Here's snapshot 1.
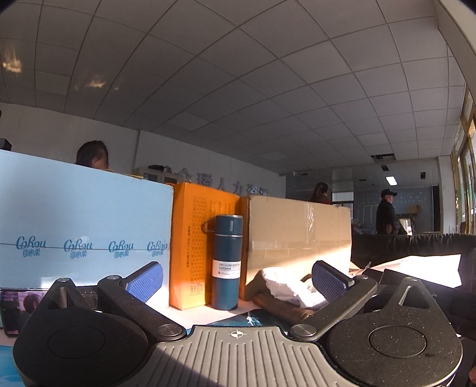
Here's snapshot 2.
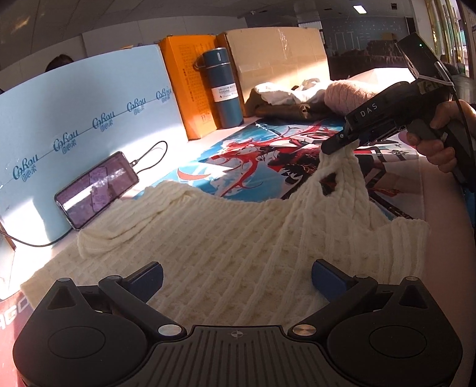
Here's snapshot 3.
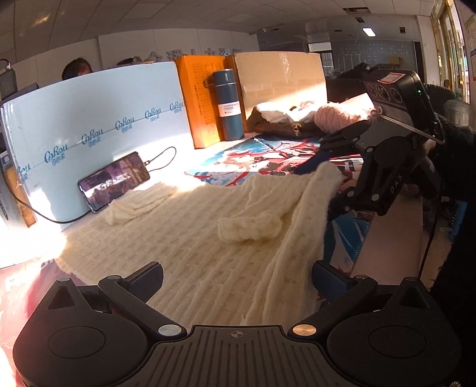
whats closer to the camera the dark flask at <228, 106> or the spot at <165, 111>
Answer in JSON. {"value": "spot at <165, 111>"}
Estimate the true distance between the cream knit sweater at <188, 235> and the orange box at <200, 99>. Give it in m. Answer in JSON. {"value_m": 0.51}
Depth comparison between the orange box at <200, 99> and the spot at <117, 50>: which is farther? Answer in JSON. {"value": "spot at <117, 50>"}
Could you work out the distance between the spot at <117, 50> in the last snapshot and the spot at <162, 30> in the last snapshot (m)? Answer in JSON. {"value_m": 1.05}
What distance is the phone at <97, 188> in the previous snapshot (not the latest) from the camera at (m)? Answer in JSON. {"value_m": 0.35}
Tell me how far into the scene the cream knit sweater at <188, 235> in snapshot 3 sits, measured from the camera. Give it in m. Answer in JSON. {"value_m": 0.24}
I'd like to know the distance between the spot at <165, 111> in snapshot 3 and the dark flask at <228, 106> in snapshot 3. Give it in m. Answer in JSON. {"value_m": 0.19}
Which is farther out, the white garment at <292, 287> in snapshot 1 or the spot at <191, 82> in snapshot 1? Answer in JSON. {"value": "spot at <191, 82> in snapshot 1"}
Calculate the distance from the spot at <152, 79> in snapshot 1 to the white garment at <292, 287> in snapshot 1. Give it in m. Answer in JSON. {"value_m": 2.87}
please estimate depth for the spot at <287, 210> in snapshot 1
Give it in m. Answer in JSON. {"value_m": 0.63}
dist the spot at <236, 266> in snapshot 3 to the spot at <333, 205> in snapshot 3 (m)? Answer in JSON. {"value_m": 0.10}
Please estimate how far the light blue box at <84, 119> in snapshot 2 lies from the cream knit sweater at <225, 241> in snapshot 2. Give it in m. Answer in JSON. {"value_m": 0.35}
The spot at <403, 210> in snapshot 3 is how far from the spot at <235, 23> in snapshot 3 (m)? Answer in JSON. {"value_m": 5.53}
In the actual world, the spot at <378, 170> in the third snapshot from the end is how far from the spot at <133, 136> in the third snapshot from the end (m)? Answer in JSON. {"value_m": 5.56}
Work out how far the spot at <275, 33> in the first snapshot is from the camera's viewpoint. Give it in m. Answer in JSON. {"value_m": 1.73}
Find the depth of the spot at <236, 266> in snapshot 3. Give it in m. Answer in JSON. {"value_m": 0.19}
